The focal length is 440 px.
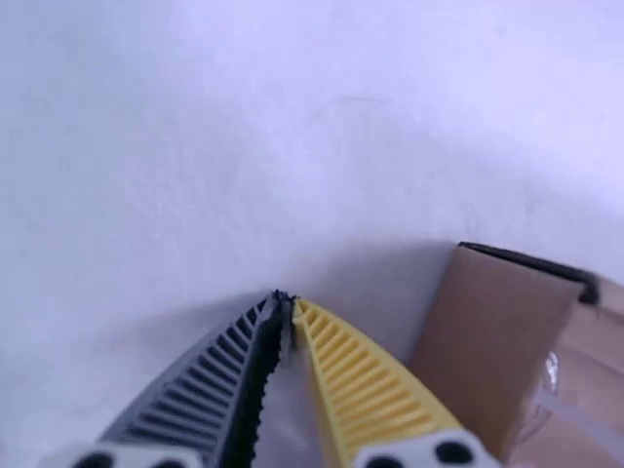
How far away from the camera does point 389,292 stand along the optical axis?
15.1 cm

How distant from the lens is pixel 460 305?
0.448 feet

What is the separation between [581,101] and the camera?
15.0 cm

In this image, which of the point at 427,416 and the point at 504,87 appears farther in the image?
the point at 504,87

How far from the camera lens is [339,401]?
9.6 cm

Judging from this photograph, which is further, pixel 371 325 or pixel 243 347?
pixel 371 325

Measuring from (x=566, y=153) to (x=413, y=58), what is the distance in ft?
0.20

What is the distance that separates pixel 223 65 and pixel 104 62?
0.114 feet

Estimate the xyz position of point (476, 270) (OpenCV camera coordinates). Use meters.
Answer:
(0.050, 0.010, 0.135)

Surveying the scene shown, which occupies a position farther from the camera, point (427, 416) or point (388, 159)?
point (388, 159)

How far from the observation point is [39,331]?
0.14 m

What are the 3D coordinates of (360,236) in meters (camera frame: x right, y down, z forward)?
(0.016, 0.000, 0.147)

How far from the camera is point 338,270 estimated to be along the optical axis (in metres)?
0.15

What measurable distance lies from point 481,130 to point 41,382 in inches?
6.53

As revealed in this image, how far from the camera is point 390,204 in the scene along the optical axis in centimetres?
14.7

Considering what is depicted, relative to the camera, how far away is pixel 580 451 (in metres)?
0.16

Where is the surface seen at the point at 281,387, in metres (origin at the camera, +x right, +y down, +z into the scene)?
(-0.011, 0.050, 0.148)

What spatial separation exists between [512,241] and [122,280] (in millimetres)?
131

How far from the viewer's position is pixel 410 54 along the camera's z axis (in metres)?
0.14

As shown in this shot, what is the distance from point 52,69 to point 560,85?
0.16 m

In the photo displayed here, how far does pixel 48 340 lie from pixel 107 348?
0.02 meters
